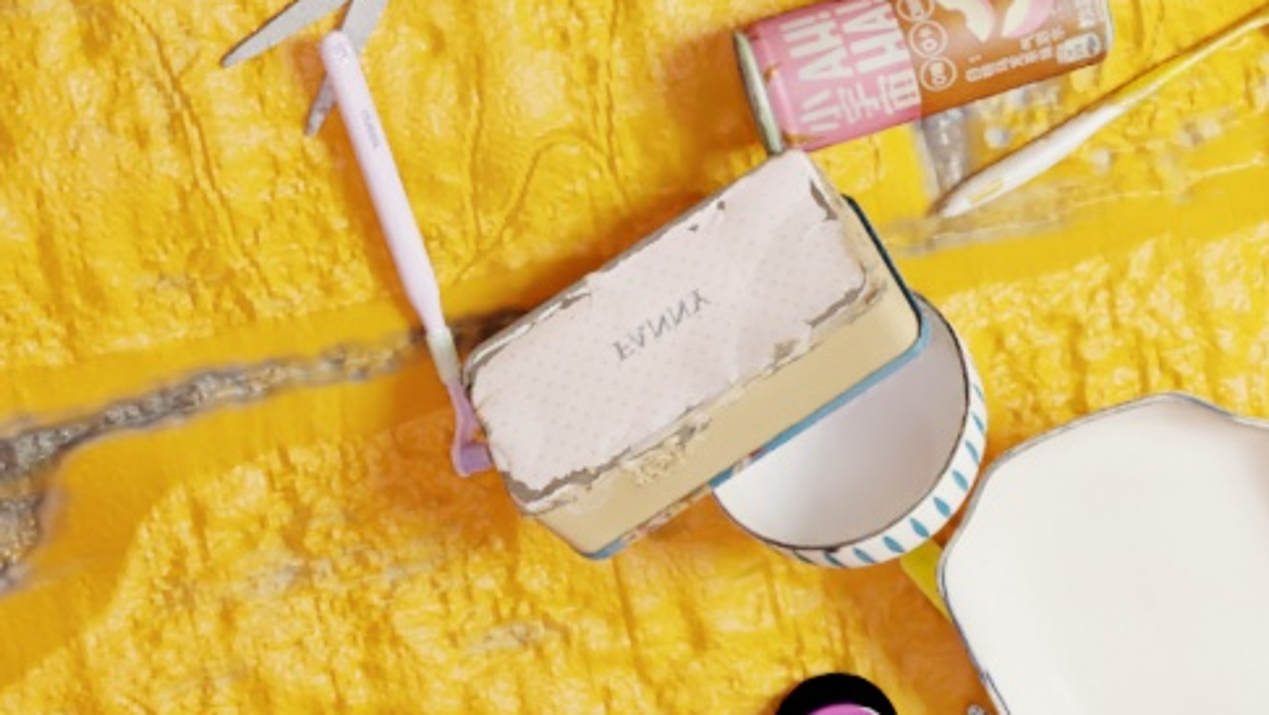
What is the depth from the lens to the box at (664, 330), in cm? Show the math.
Edge pixels: (498, 478), (874, 235)
True size across the line of sight ≈ 17.5 cm
Size in the image = √((874 - 498)² + (478 - 235)²) = 448 px
Focal length ≈ 2400 px
Depth = focal length × true size / size in the image = 2400 × 17.5 / 448 = 93.8 cm
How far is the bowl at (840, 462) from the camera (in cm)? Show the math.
Edge pixels: (745, 531), (956, 331)
True size across the line of sight ≈ 11.7 cm
Size in the image = √((956 - 745)² + (531 - 331)²) = 291 px
Depth = focal length × true size / size in the image = 2400 × 11.7 / 291 = 96.5 cm
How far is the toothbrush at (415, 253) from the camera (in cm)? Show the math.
Edge pixels: (330, 34), (480, 473)
True size across the line of sight ≈ 18.5 cm
Size in the image = √((480 - 330)² + (473 - 34)²) = 464 px
Depth = focal length × true size / size in the image = 2400 × 18.5 / 464 = 95.7 cm
